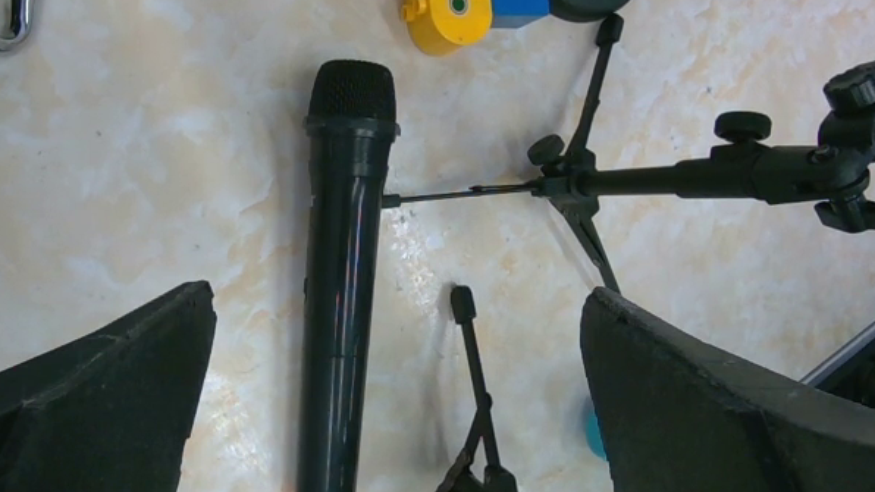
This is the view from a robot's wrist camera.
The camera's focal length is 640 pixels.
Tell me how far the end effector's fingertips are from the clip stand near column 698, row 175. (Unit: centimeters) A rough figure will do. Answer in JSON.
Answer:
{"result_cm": 19}
